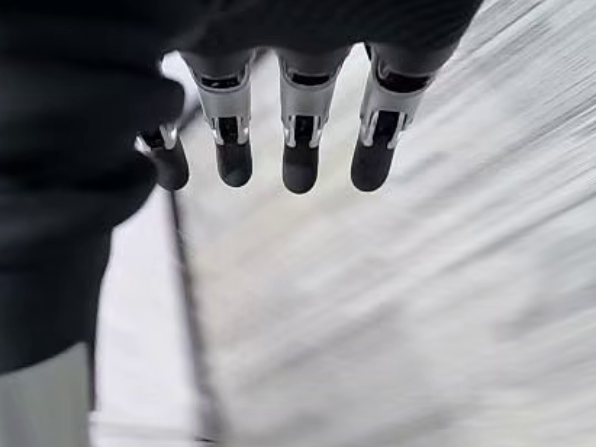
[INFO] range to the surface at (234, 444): 83.8 cm
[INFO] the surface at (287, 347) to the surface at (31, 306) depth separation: 78.6 cm
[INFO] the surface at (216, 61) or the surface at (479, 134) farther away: The surface at (479, 134)
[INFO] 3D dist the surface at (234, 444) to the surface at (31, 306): 88.6 cm
